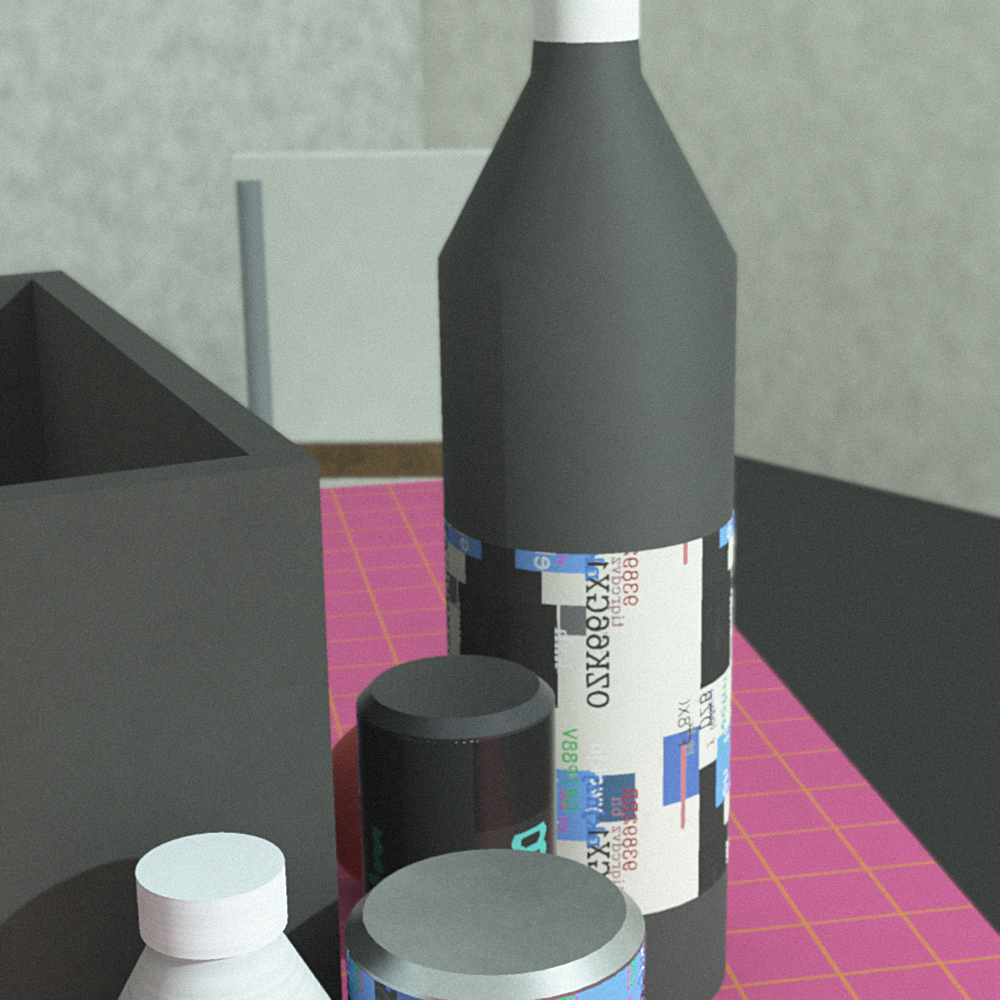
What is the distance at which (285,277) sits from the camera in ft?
7.767

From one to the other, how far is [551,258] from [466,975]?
216 mm

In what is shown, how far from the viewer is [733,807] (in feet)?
2.553

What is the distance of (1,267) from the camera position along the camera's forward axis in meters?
4.057

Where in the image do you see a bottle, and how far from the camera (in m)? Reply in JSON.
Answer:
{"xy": [602, 469], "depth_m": 0.573}

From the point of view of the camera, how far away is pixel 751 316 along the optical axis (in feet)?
13.569

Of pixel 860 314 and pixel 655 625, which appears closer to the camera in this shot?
pixel 655 625

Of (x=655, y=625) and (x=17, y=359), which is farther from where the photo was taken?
(x=17, y=359)

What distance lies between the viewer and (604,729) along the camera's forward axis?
1.954 ft

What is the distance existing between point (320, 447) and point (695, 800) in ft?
7.150

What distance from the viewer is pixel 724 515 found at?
603 millimetres

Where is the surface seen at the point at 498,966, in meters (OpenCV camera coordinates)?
(0.000, 0.097, 0.425)

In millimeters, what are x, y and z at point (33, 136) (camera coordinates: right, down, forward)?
(-923, -719, 4048)

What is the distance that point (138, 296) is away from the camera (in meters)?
4.292

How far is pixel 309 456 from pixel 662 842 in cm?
22.3

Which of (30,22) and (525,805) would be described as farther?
(30,22)

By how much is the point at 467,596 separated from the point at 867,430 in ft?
11.343

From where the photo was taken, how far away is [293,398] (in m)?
2.409
